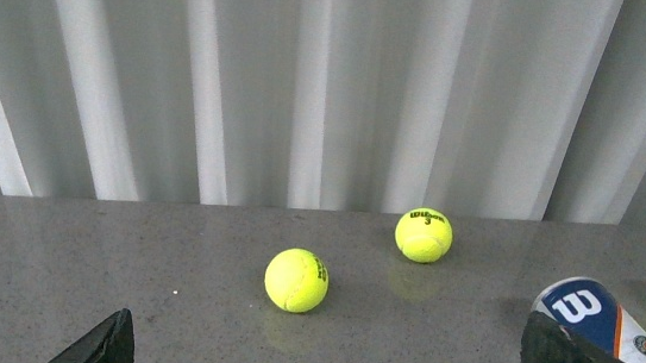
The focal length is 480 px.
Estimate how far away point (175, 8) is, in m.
0.574
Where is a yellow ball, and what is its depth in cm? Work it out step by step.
Position in the image: (295, 274)
Edge pixels: (273, 257), (319, 303)
Apparent span = sqrt((319 - 273)**2 + (303 - 257)**2) = 65 px
True span ~ 6.7 cm
Depth = focal length * true span / apparent span = 480 * 6.7 / 65 = 49.5 cm
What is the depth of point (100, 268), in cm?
55.9
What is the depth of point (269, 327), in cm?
49.0
